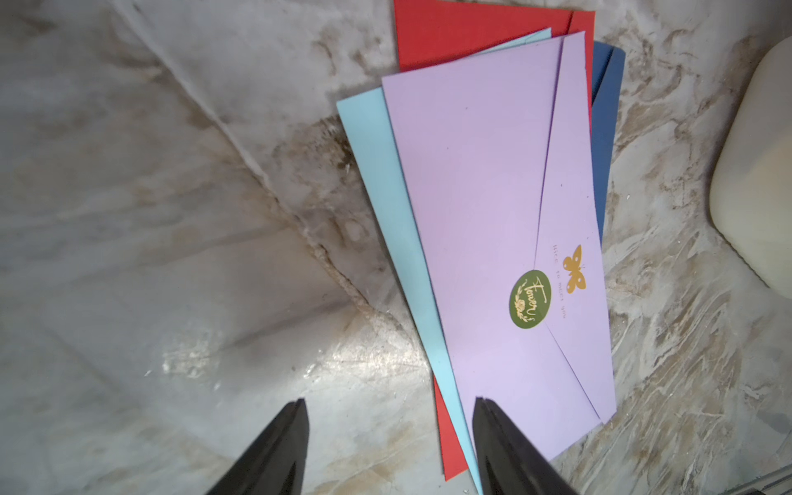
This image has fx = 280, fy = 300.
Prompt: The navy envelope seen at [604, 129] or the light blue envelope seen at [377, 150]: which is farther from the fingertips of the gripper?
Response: the navy envelope

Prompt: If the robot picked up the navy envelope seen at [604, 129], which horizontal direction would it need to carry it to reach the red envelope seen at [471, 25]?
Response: left

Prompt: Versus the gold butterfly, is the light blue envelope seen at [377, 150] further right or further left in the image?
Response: left

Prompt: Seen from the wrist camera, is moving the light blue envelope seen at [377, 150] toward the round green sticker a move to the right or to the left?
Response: right

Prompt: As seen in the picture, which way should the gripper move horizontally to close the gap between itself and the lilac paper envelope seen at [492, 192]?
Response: right

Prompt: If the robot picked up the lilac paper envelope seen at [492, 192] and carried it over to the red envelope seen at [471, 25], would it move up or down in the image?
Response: up

